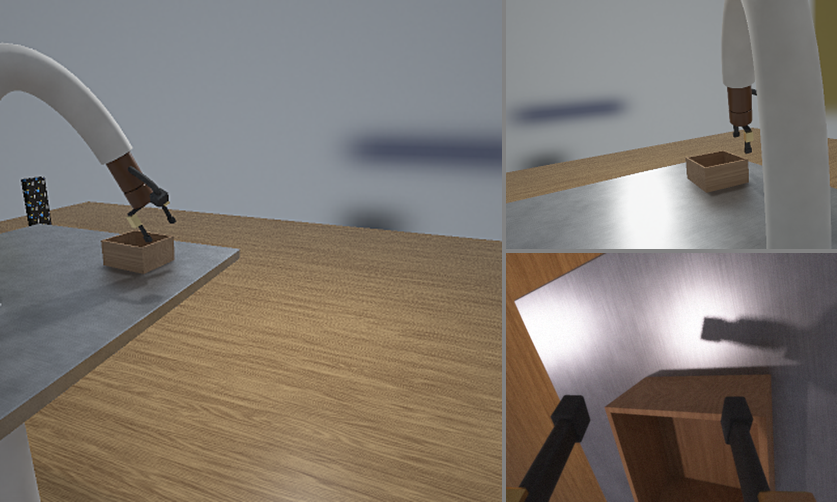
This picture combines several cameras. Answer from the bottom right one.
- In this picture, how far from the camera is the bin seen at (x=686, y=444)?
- approx. 23.8 centimeters
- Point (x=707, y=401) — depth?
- approx. 15.2 centimeters
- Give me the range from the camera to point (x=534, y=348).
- approx. 180.2 centimeters
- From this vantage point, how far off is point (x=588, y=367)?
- approx. 26.1 centimeters
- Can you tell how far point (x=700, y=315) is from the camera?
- approx. 18.2 centimeters
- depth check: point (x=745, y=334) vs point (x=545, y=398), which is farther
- point (x=545, y=398)
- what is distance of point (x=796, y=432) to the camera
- approx. 18.5 centimeters
